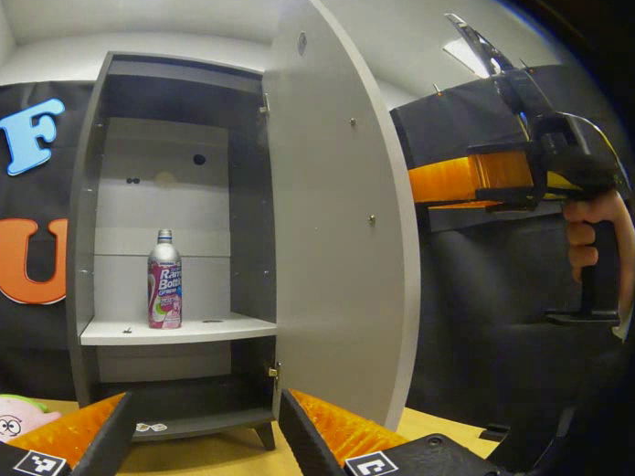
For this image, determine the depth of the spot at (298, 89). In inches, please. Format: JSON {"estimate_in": 18.3}
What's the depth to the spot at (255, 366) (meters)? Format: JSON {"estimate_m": 0.533}
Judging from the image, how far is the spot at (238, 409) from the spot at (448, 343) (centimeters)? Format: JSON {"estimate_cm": 99.9}
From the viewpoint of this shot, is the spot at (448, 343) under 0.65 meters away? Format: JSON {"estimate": false}
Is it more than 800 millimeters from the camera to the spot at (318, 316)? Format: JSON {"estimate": false}
